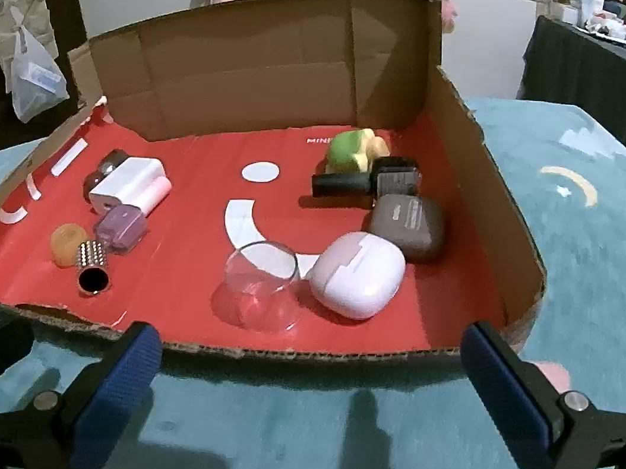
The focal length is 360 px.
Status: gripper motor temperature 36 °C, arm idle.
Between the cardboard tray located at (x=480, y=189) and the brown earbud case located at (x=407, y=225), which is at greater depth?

The brown earbud case is the farther one.

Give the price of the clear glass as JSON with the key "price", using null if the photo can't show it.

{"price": null}

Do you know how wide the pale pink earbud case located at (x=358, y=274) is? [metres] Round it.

Approximately 0.04 m.

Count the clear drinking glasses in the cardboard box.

Just one

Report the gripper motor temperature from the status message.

36 °C

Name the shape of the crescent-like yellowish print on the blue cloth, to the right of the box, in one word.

Crescent

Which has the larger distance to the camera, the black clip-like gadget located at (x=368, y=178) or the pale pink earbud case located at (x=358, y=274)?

That's the black clip-like gadget.

